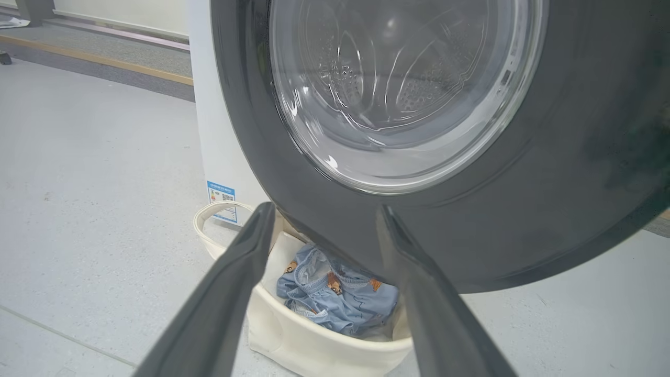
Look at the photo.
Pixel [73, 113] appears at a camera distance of 38.2 inches.
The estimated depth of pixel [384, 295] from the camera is 16.1 inches.
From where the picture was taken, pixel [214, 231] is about 26.3 inches away.
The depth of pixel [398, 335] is 15.3 inches.
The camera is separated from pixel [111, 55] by 47.8 inches.
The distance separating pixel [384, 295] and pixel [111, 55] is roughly 65.5 inches.
